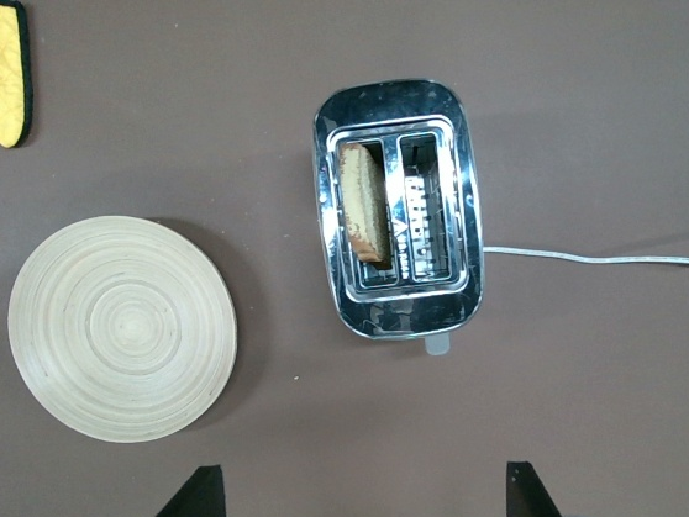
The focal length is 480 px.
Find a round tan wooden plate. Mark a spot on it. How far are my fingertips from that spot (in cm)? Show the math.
Where the fingertips would meet: at (366, 472), depth ~ 16.4 cm
Round tan wooden plate: at (121, 320), depth ~ 65.5 cm
Forward = object depth - fingertip depth = 65.5 - 16.4 = 49.1 cm
Right of the fingertips ~ -37.1 cm
Down from the fingertips ~ -2.9 cm
Distance = sqrt(forward**2 + right**2 + down**2) = sqrt(49.1**2 + (-37.1)**2 + (-2.9)**2) = 61.6 cm
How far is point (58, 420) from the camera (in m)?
0.68
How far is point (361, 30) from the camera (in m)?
0.62
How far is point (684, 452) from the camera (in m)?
0.67
